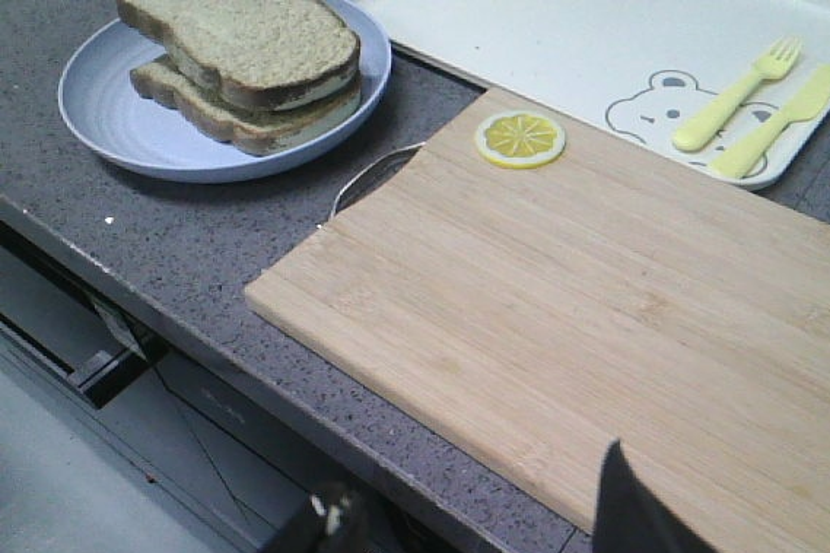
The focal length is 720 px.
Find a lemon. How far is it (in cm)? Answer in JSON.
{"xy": [514, 139], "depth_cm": 46.1}
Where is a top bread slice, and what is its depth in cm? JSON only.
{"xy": [270, 54], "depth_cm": 46.0}
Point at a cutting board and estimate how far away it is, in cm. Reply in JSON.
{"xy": [601, 295], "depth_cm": 38.6}
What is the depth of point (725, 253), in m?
0.40
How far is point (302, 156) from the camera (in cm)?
45.0
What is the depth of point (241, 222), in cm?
44.7
